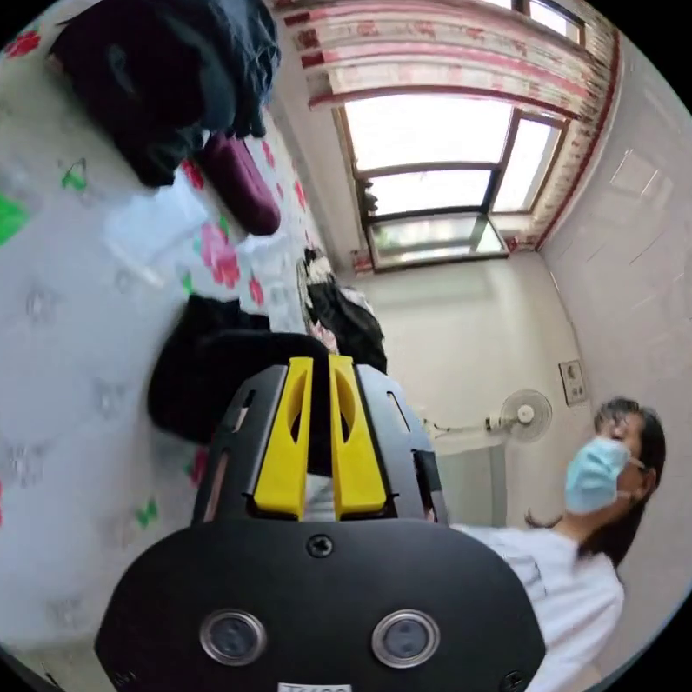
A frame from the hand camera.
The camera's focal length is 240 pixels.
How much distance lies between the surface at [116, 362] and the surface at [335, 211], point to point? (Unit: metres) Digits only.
2.435
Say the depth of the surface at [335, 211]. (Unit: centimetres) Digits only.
222.5
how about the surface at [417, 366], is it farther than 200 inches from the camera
No
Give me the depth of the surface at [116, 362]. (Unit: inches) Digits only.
8.2
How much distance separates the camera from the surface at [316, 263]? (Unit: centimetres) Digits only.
137.4
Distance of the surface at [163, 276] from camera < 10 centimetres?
No
